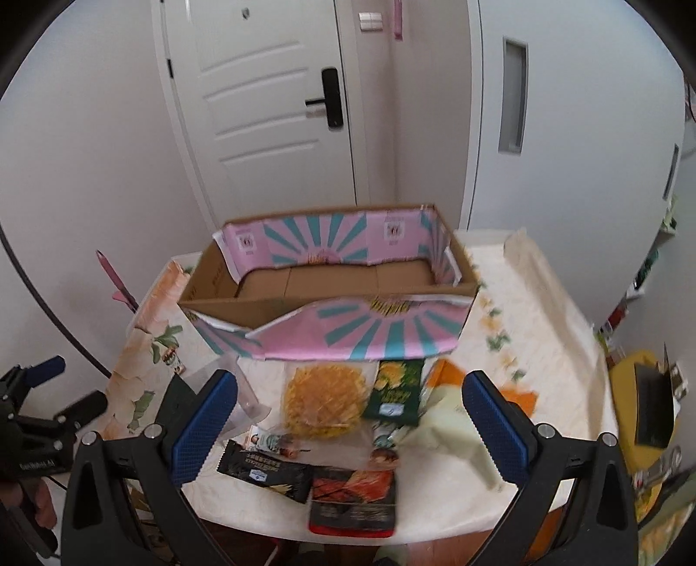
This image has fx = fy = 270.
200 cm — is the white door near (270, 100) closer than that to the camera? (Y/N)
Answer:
Y
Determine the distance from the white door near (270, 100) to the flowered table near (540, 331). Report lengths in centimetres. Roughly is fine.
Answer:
~117 cm
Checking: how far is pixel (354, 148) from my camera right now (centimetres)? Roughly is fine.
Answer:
~101 cm
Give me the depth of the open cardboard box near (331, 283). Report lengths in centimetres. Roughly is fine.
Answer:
~39 cm
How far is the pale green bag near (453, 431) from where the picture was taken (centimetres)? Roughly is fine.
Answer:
~19 cm
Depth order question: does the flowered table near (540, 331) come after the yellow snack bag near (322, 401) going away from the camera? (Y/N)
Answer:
Y
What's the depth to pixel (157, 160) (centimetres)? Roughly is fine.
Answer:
~81 cm
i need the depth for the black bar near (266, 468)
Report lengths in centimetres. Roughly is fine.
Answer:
~21 cm
